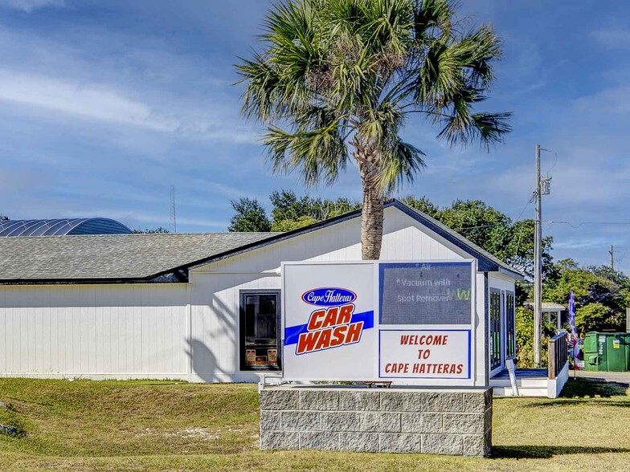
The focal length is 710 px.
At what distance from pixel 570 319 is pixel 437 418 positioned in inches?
559

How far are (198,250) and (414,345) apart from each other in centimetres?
1302

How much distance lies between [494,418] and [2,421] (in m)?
8.81

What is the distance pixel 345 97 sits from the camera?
13.2 meters

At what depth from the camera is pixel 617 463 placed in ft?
27.6

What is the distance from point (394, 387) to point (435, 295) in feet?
4.45

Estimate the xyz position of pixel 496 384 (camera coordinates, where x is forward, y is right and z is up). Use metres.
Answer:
(16.14, 4.15, -3.42)

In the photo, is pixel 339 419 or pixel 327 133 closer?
pixel 339 419

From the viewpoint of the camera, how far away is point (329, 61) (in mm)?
13498

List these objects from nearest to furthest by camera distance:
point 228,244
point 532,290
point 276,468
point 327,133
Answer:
point 276,468, point 327,133, point 228,244, point 532,290

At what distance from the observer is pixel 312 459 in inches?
327

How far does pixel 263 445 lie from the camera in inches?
354

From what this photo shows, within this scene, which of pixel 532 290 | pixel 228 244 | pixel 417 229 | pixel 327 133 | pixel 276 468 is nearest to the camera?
pixel 276 468

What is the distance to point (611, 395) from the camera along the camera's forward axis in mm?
16519

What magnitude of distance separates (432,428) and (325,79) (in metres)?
7.66

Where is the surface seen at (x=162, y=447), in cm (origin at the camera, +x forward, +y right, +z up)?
(1136, -244, -340)

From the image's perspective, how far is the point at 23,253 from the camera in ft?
69.3

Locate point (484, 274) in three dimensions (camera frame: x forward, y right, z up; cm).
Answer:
(1641, 396, -89)

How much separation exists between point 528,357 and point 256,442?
15.4 m

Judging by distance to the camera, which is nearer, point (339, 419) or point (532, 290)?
point (339, 419)

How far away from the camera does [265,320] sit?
57.8ft

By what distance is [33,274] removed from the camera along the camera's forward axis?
18675mm

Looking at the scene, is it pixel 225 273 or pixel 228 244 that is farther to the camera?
pixel 228 244
